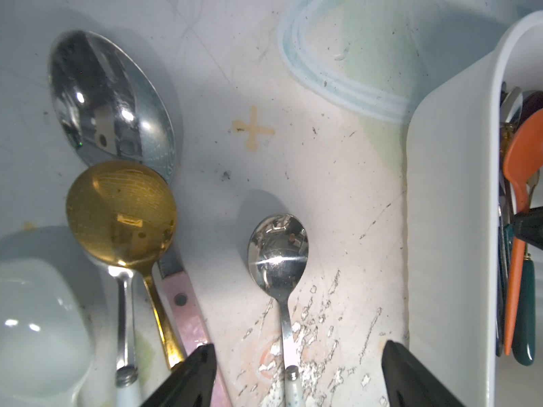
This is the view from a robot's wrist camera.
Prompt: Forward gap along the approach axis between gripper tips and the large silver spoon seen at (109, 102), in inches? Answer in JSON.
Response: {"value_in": 1.4}

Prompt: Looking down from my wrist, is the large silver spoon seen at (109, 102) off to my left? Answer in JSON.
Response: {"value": true}

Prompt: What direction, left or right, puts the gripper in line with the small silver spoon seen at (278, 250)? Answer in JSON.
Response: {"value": "left"}

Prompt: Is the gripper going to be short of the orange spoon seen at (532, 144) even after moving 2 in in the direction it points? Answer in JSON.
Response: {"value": true}

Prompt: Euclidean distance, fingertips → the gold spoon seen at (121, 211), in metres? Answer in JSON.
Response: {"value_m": 0.093}

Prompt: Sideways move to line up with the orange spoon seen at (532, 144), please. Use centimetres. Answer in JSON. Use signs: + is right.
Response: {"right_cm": 14.5}

